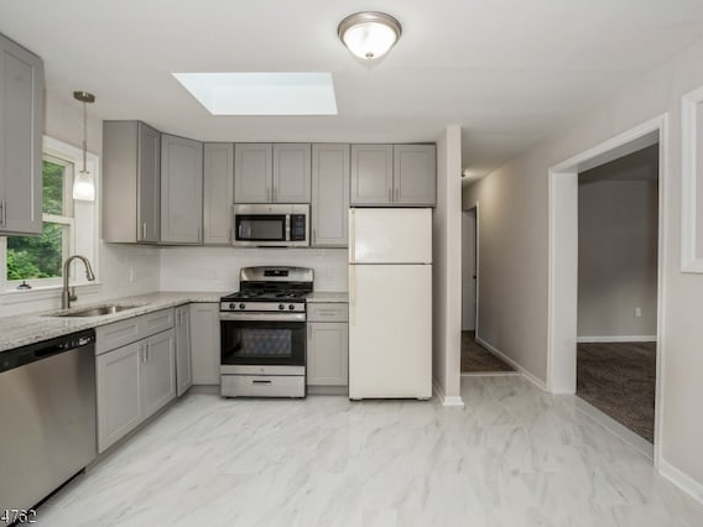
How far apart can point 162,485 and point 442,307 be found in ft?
7.82

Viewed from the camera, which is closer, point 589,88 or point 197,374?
point 589,88

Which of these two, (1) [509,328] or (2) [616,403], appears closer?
(2) [616,403]

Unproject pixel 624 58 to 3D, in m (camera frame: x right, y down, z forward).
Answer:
(1.52, -1.14, 2.10)

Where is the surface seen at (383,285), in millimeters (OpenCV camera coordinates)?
(274, 186, 3305)

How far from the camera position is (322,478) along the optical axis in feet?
7.32

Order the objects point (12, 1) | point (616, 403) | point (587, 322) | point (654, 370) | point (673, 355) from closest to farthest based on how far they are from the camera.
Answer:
point (12, 1), point (673, 355), point (616, 403), point (654, 370), point (587, 322)

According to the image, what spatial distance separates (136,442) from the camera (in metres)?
2.69

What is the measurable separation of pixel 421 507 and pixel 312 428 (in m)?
1.12

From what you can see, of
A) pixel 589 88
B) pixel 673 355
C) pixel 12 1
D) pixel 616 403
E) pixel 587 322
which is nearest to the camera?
pixel 12 1

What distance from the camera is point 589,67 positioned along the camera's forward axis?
7.23ft

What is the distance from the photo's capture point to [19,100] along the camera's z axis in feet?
6.92

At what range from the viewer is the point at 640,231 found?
18.1 ft

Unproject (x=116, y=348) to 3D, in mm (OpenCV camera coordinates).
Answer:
(-1480, 537, 2501)

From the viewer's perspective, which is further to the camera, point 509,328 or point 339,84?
point 509,328

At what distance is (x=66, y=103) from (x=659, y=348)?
4.25 m

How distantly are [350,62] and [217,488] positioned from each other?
8.18ft

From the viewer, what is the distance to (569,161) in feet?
10.2

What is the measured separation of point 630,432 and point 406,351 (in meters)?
1.69

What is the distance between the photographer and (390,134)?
3441 mm

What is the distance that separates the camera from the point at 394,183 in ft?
12.2

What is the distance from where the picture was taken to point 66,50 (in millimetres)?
2151

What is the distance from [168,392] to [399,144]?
297 centimetres
